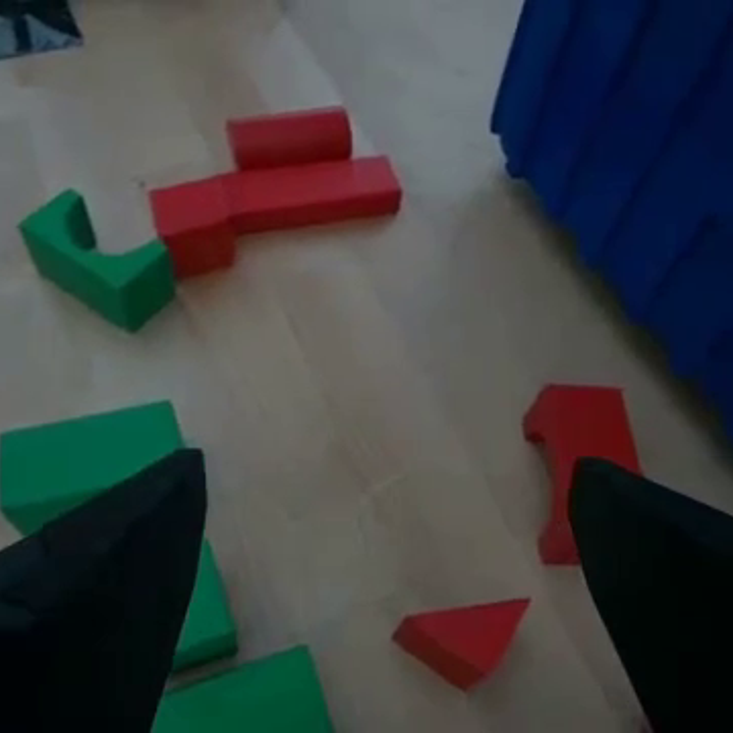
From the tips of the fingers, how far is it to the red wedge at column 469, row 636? 4.6 inches
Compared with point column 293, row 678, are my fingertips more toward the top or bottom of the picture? top
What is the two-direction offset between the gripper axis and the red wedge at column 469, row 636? 1.3 inches to the right; 3.6 inches down
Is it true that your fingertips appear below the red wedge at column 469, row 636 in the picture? no
